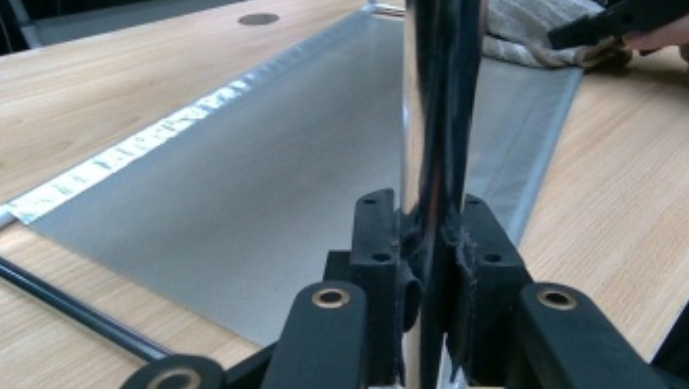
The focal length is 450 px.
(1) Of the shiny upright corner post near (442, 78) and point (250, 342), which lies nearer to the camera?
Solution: shiny upright corner post near (442, 78)
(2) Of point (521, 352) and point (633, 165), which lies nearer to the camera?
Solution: point (521, 352)
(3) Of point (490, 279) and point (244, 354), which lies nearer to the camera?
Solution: point (490, 279)
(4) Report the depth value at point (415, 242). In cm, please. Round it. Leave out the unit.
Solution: 8
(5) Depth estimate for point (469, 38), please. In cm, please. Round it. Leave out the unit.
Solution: 7
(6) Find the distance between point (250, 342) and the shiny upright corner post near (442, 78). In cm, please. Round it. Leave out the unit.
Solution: 16
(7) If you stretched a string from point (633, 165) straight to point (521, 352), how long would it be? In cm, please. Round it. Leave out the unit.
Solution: 28
